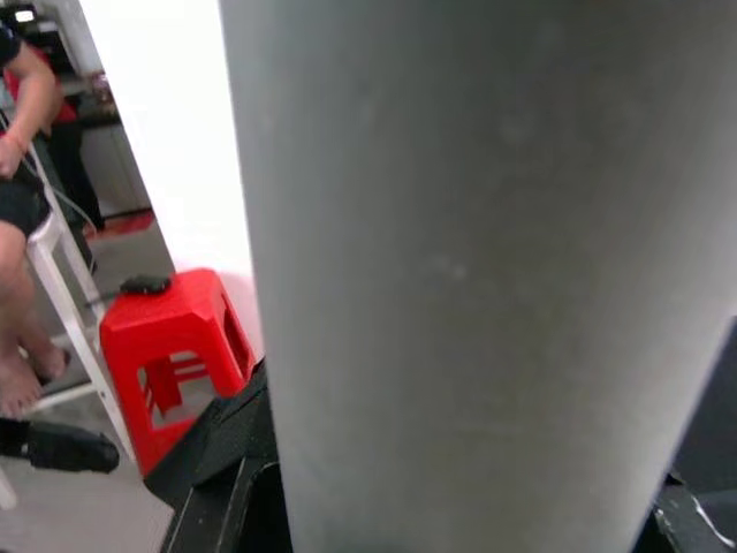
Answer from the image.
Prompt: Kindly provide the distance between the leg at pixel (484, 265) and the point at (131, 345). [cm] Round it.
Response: 111 centimetres

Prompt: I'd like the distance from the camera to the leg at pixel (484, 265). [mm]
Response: 43 millimetres

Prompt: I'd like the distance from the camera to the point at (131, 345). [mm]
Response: 1006 millimetres

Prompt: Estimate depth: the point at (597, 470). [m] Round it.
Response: 0.05 metres

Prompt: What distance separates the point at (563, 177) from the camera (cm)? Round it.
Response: 4 centimetres

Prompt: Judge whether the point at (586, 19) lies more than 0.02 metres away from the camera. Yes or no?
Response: yes

